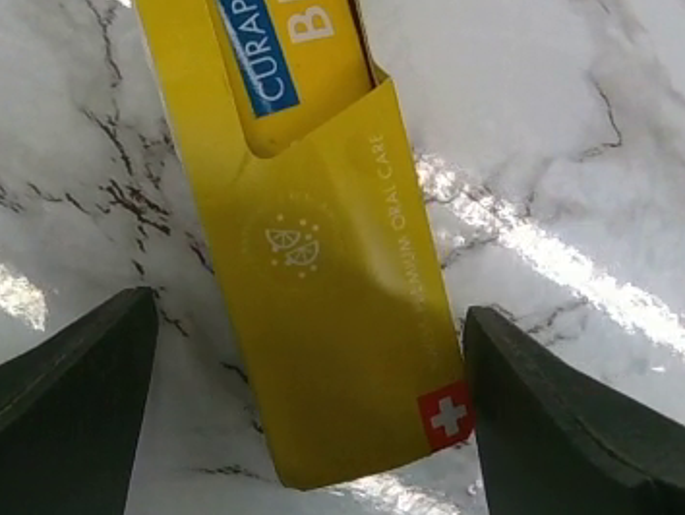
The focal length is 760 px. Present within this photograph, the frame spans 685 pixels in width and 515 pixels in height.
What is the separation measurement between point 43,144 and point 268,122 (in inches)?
2.10

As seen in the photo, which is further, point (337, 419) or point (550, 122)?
point (550, 122)

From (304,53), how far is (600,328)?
9.5 cm

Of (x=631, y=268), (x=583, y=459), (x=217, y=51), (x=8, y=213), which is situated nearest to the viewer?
(x=583, y=459)

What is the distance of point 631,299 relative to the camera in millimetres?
172

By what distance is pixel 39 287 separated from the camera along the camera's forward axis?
14.9 cm

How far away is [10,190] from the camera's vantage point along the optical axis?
0.478ft

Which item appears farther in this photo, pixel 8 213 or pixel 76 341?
pixel 8 213

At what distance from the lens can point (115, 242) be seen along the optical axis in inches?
5.92

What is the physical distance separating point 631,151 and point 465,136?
0.127ft

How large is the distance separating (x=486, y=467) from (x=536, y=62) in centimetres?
8.4

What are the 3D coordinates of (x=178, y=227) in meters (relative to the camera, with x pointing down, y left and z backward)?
(-0.006, 0.033, -0.152)

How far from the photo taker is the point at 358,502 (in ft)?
0.548

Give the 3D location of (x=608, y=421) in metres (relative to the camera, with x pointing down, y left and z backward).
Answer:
(0.019, -0.031, -0.089)

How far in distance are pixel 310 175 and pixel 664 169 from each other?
93 millimetres

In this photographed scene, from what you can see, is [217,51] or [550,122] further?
[550,122]

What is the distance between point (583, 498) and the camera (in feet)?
0.261

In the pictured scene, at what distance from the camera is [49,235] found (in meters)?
0.148

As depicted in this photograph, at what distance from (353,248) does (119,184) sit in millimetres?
56

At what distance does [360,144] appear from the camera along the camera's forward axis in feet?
0.386

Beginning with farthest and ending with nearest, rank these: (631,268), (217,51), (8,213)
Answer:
(631,268) → (8,213) → (217,51)

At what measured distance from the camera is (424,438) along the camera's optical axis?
0.127 metres

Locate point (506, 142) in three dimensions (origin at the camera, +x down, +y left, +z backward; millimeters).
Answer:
(-25, -35, -161)
